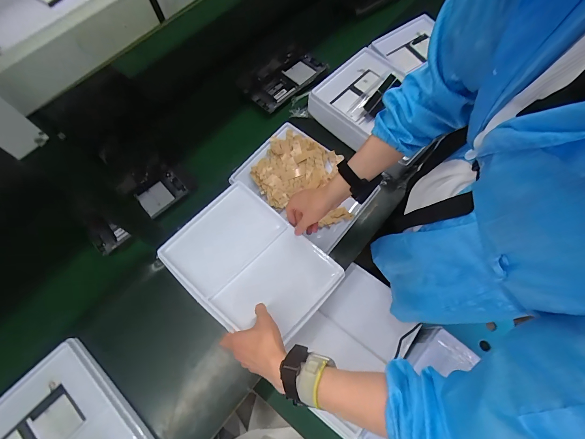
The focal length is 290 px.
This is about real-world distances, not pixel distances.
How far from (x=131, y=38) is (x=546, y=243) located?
55.0cm

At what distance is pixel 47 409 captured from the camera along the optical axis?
1.866 feet

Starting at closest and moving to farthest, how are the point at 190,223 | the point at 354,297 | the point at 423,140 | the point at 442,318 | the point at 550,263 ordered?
the point at 550,263 → the point at 423,140 → the point at 442,318 → the point at 190,223 → the point at 354,297

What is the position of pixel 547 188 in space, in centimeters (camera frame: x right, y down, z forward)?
(19.7, -2.4, 22.4)

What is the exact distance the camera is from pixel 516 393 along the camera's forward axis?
222 mm

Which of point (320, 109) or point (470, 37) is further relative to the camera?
point (320, 109)

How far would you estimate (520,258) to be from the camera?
25.6 cm

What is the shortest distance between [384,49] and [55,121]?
1031 mm

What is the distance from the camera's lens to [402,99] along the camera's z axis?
45.3cm

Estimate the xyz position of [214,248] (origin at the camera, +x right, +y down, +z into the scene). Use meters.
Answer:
(-0.166, 0.061, 0.618)

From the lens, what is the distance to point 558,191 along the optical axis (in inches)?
8.42

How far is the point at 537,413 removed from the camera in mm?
208

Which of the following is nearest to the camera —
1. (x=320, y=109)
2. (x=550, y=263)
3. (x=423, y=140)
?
(x=550, y=263)

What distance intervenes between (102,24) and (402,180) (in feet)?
2.263

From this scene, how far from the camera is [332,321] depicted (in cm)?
70.9

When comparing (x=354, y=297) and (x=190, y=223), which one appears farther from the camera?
(x=354, y=297)

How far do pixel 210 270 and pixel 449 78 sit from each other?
518 millimetres

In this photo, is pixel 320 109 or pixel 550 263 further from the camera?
pixel 320 109

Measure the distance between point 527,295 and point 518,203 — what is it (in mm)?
80

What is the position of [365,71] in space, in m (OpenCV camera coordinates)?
(0.213, -0.433, 0.848)

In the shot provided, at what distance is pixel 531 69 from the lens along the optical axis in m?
0.241

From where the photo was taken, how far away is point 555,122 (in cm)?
20.7

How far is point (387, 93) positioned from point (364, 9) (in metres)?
0.811
